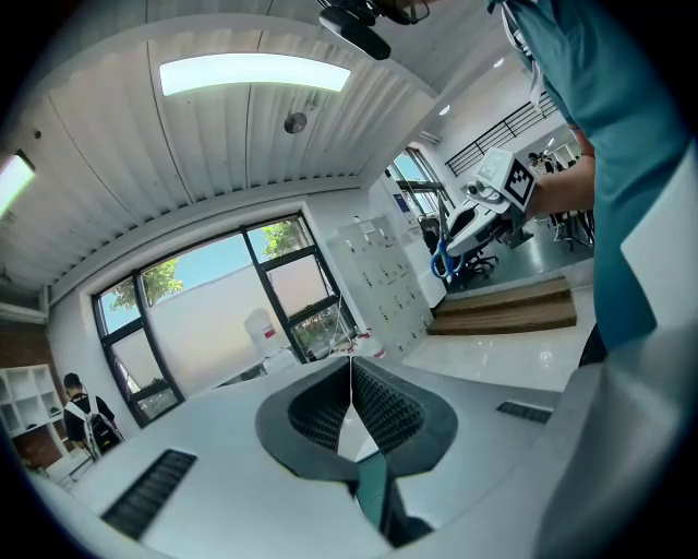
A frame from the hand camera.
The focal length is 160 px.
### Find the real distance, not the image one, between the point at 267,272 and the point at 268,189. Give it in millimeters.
1286

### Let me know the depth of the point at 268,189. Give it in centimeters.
221.0

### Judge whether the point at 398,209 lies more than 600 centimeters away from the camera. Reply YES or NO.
NO

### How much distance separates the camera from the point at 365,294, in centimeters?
217.8

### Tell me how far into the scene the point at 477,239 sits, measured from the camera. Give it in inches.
9.0

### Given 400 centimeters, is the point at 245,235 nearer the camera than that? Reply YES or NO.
YES

